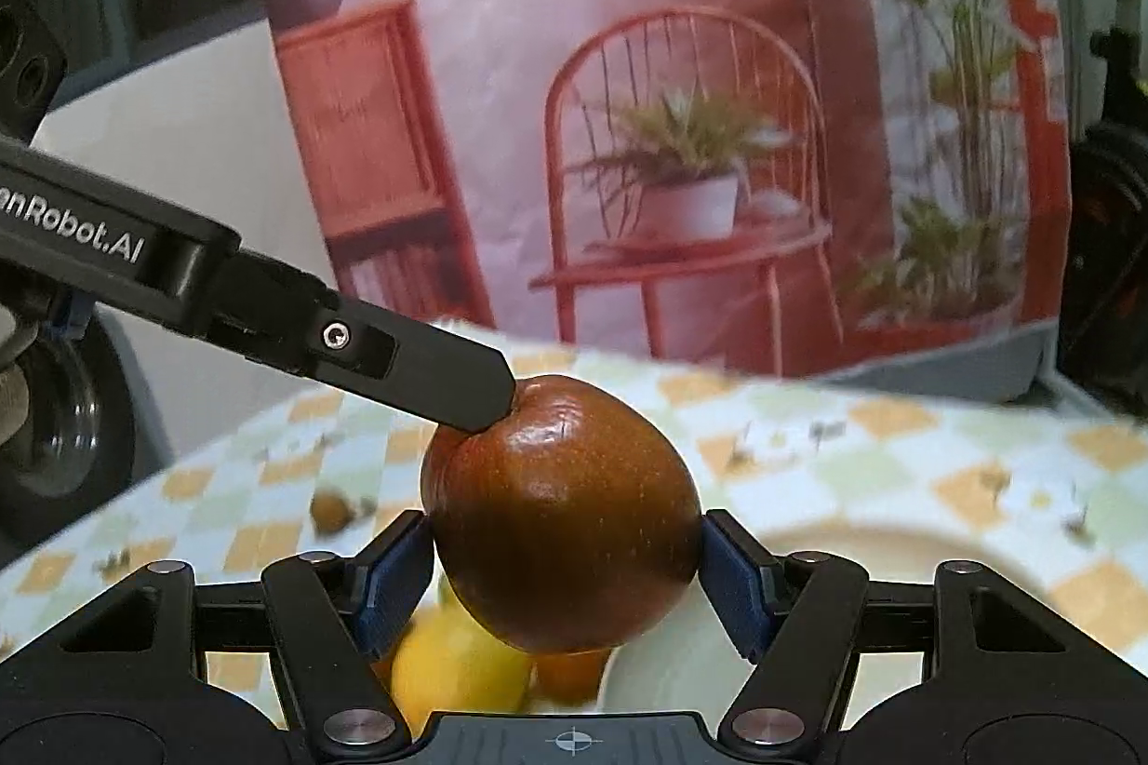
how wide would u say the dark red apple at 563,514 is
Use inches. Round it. 2 in.
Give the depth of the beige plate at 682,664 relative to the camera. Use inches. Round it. 11 in.
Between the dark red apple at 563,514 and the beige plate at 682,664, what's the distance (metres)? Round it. 0.20 m.
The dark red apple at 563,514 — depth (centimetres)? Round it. 12 cm.
